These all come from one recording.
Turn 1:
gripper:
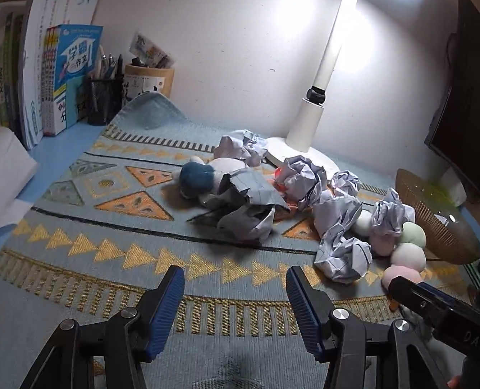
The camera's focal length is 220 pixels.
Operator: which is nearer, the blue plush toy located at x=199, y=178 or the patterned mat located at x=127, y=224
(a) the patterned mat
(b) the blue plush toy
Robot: a
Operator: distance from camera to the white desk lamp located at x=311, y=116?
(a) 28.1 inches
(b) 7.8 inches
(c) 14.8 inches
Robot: c
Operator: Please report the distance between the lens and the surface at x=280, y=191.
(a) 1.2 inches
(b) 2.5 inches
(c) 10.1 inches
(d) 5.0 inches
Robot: c
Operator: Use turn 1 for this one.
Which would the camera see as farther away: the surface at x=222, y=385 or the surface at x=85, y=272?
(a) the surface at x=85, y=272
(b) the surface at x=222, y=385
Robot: a
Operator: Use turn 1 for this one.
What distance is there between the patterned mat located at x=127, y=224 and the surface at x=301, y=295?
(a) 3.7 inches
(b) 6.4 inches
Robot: b
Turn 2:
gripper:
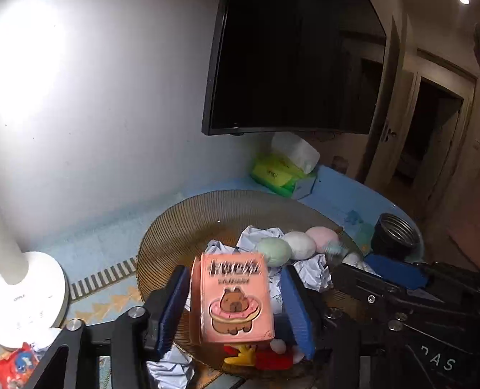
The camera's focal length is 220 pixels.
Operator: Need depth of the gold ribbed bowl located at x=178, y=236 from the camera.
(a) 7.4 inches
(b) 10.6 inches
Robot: b
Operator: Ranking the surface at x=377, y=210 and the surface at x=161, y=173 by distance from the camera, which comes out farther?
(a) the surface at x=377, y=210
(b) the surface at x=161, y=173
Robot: a
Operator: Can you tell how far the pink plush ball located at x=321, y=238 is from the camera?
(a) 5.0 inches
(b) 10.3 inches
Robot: b
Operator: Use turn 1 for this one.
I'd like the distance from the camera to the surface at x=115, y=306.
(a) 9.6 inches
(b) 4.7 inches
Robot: b
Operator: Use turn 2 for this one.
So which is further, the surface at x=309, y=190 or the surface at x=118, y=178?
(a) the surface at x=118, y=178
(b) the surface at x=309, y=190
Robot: b
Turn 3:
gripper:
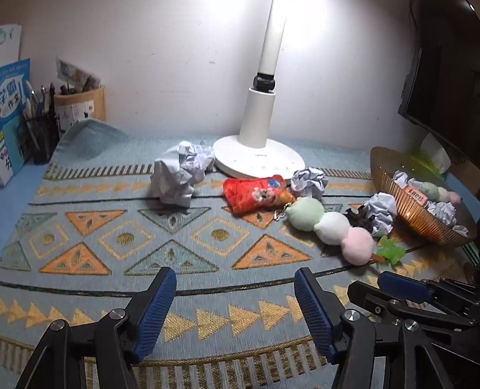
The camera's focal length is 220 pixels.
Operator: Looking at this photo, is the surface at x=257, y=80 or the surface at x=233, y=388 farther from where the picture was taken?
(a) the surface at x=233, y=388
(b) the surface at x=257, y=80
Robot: b
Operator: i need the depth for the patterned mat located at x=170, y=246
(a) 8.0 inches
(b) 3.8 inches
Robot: a
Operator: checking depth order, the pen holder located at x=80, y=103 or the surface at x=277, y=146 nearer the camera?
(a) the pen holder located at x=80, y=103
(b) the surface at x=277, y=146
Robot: a
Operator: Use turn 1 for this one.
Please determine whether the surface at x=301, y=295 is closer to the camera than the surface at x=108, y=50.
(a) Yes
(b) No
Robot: a
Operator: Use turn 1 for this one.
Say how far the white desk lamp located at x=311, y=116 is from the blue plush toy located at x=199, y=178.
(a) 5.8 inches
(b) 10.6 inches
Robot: b
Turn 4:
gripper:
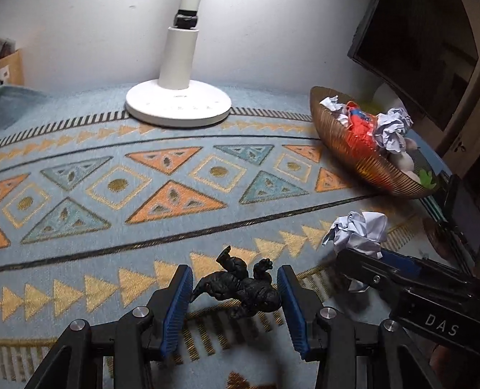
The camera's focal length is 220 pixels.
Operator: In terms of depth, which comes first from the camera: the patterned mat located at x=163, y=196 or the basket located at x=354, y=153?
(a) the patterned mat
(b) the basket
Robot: a
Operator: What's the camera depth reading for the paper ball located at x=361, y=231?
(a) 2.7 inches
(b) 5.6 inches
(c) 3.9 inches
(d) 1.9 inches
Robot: b
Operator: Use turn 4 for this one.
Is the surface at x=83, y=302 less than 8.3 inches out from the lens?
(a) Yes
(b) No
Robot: a
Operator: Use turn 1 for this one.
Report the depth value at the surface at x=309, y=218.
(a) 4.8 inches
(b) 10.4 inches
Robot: b
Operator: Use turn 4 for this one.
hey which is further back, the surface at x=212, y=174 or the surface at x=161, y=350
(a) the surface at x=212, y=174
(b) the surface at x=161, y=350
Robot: a
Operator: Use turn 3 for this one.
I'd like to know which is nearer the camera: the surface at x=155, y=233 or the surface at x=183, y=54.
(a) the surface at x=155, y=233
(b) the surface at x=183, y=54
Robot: a
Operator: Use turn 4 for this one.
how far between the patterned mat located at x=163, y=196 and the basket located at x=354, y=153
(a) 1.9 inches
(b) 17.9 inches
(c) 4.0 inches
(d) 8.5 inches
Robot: d
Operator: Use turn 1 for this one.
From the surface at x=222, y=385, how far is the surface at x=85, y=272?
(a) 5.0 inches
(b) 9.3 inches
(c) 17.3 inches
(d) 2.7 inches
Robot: a
